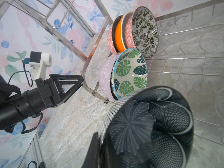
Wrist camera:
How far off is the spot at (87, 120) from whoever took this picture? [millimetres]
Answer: About 374 mm.
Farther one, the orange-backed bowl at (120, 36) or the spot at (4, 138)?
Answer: Looks like the spot at (4, 138).
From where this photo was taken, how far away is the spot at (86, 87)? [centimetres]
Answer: The camera is 27.3 cm from the spot at (86, 87).
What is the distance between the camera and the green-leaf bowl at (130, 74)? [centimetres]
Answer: It's 27.4 cm away.
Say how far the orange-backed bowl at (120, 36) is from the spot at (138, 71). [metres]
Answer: Somewhere around 0.097 m.
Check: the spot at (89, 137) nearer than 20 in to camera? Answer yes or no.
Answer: yes
